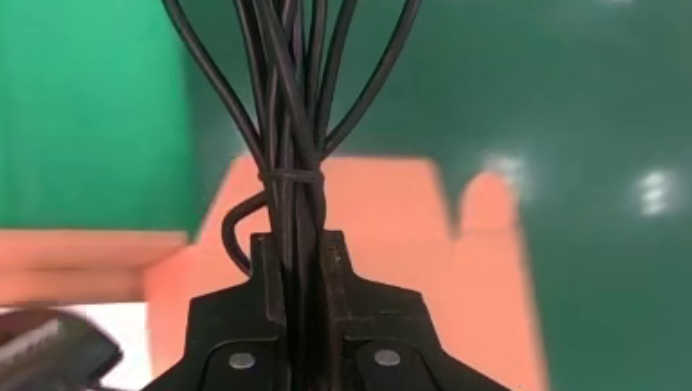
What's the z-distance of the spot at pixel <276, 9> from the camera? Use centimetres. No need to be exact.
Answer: 14 cm
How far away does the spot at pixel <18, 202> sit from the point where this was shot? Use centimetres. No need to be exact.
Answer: 38 cm
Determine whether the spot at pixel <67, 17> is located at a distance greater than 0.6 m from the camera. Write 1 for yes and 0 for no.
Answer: 0
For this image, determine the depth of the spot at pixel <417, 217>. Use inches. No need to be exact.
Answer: 17 in
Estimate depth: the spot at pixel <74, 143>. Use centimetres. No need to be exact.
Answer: 41 cm
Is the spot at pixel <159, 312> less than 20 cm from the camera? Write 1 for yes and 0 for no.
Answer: 0
